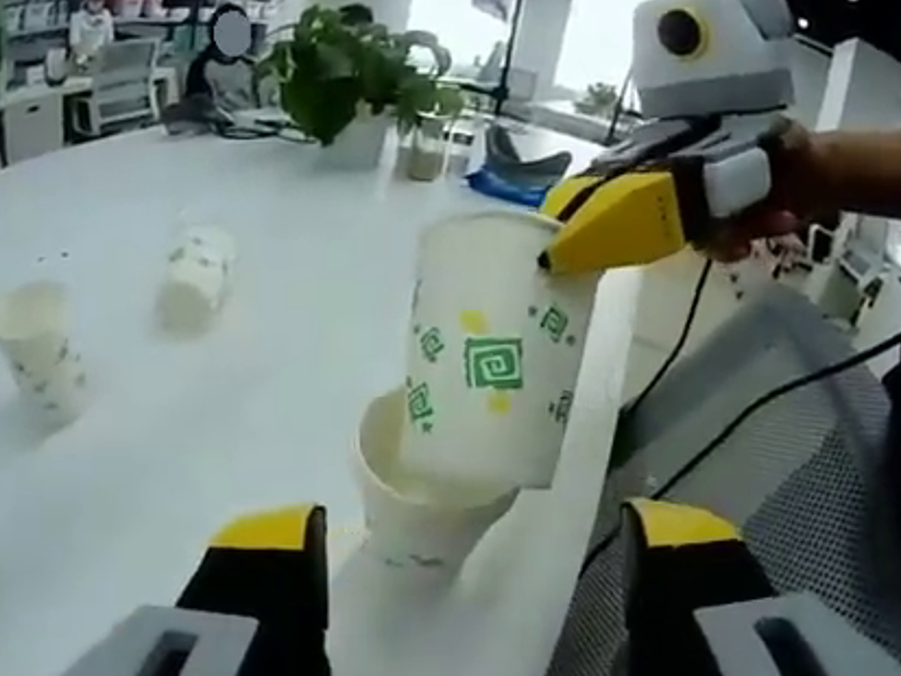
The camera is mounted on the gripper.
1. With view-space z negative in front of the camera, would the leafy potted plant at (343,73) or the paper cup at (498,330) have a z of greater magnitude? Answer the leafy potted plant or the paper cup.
the leafy potted plant
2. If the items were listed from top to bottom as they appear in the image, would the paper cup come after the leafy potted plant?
yes
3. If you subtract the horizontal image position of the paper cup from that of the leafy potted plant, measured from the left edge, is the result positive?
no
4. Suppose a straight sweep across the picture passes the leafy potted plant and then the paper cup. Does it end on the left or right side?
right
